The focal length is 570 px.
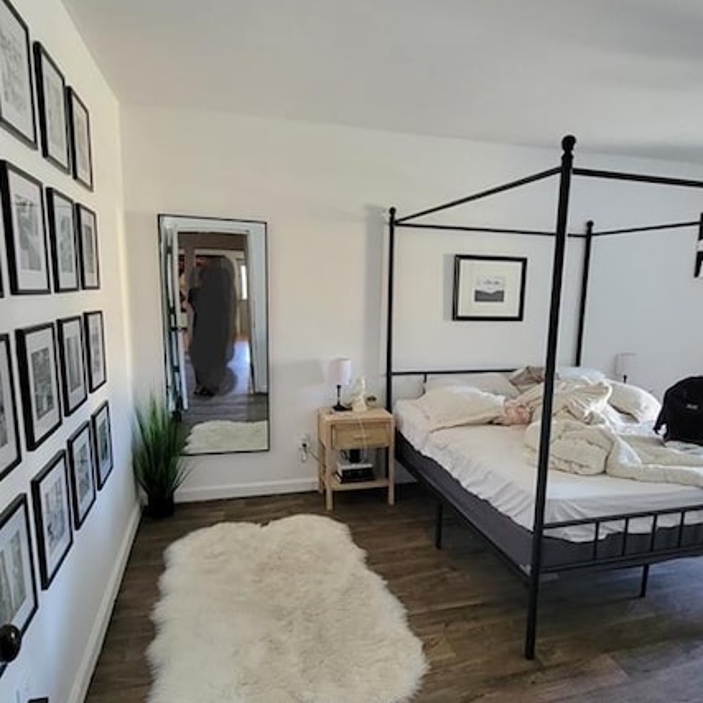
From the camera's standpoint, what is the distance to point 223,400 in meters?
4.03

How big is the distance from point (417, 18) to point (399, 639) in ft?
8.34

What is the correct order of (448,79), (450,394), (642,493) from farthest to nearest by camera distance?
(450,394) → (448,79) → (642,493)

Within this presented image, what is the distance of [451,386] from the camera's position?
403cm

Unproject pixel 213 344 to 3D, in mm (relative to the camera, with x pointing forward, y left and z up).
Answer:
(3972, 901, 27)

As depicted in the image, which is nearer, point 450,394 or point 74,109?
point 74,109

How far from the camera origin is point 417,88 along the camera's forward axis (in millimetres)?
3129

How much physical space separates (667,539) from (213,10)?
289 centimetres

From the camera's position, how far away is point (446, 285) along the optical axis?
4.27 metres

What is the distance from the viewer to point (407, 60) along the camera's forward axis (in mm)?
2768

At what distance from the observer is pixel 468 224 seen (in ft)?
14.1

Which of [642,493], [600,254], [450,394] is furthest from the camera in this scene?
[600,254]

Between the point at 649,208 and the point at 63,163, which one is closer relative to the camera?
the point at 63,163

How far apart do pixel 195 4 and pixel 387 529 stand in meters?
2.83

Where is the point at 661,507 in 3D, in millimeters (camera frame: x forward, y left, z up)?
(2316, -1357, -684)

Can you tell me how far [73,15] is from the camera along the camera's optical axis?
2.57 metres

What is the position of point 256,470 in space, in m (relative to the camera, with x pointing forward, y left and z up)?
(4.15, 0.67, -0.86)

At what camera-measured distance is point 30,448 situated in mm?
1764

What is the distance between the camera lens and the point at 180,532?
140 inches

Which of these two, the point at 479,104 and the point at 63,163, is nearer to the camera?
the point at 63,163

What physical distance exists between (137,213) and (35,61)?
179 centimetres

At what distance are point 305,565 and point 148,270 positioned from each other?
6.94 feet

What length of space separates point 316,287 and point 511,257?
1.49 m
